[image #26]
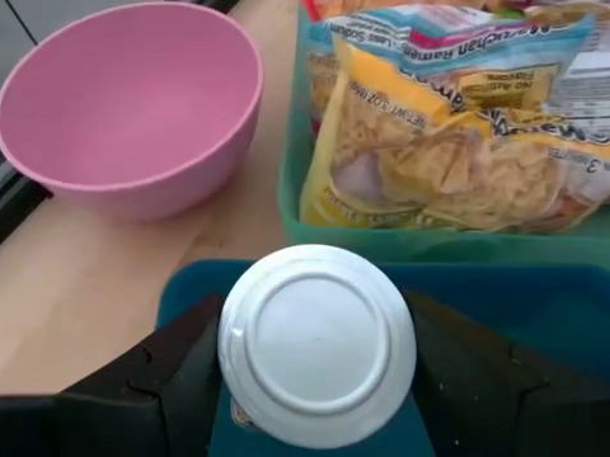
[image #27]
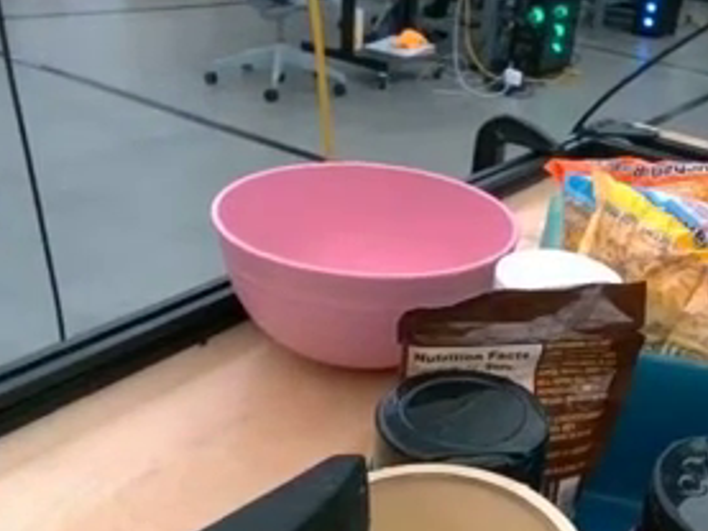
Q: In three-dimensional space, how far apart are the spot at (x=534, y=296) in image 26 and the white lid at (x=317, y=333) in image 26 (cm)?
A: The distance is about 13.1 centimetres.
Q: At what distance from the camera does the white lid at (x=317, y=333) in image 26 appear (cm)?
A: Looks like 9.4 centimetres.
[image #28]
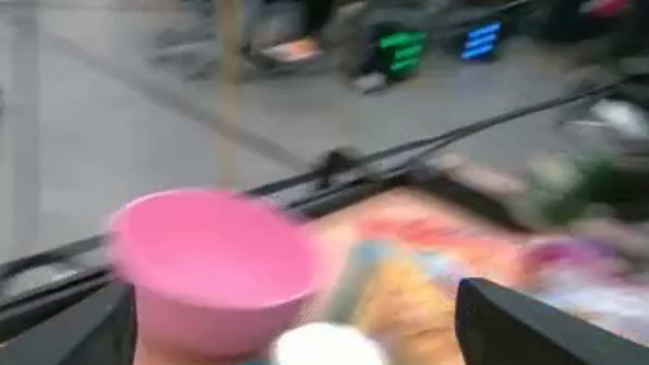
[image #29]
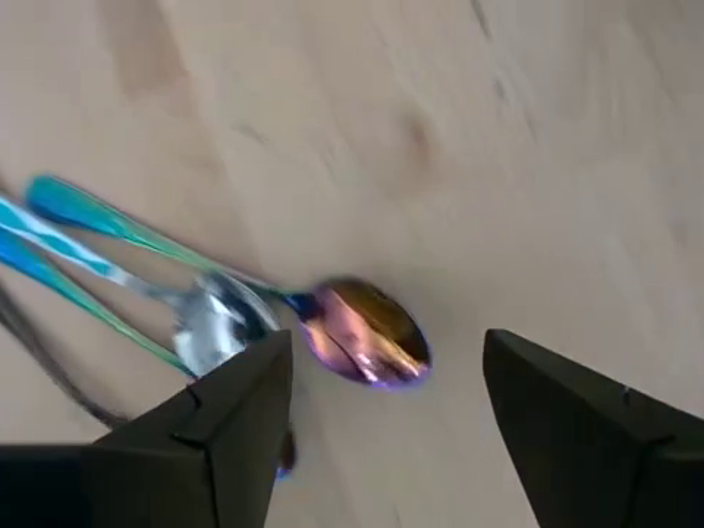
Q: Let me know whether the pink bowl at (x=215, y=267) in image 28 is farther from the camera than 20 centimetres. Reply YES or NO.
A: YES
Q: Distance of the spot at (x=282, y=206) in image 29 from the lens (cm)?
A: Around 17.7 centimetres.
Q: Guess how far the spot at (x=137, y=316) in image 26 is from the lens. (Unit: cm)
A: Somewhere near 22.7 centimetres.
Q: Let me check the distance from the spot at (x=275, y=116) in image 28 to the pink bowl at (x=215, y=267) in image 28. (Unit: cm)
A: 352.9 centimetres or so.
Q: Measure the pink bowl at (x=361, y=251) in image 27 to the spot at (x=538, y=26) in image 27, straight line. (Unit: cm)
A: About 493.5 centimetres, straight-line.
